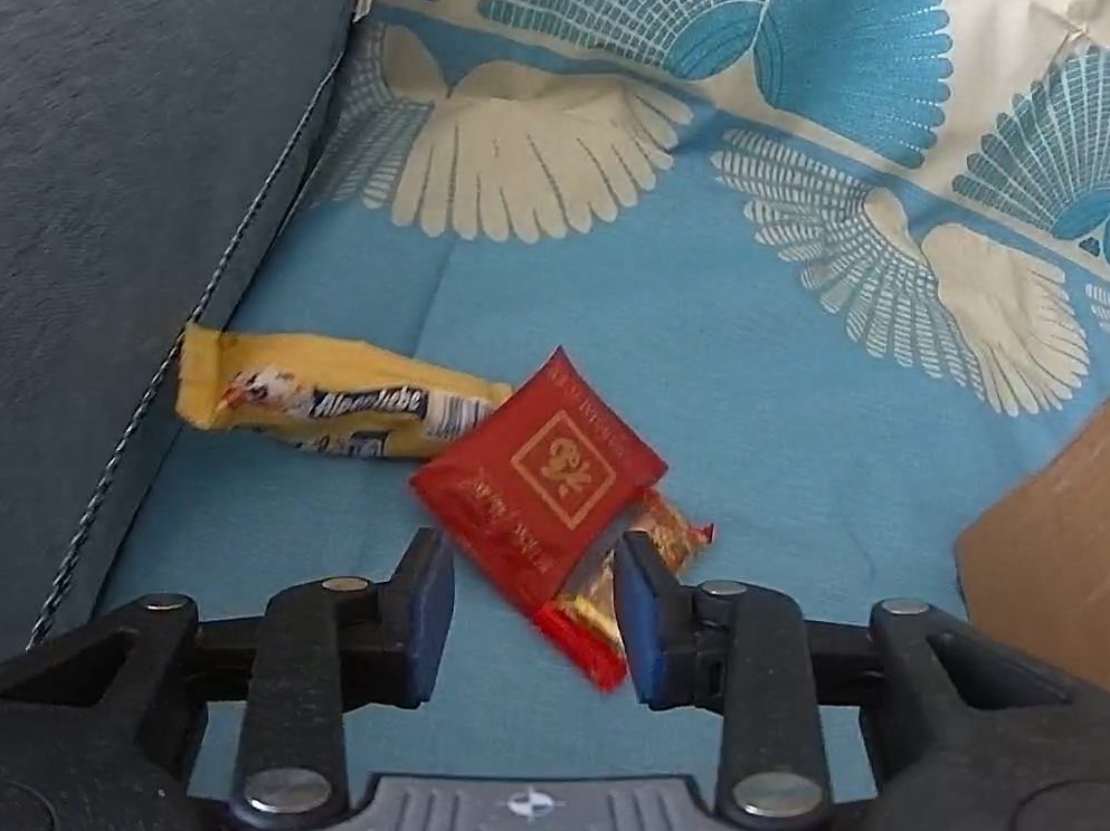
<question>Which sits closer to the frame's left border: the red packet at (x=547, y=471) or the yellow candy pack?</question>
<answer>the yellow candy pack</answer>
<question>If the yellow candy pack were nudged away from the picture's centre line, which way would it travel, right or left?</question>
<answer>left</answer>
